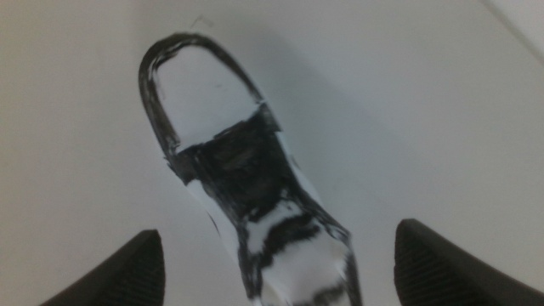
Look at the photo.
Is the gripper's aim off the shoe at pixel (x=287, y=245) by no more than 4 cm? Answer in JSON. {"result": true}
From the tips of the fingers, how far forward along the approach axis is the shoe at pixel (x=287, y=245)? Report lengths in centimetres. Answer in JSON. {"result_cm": 3.2}
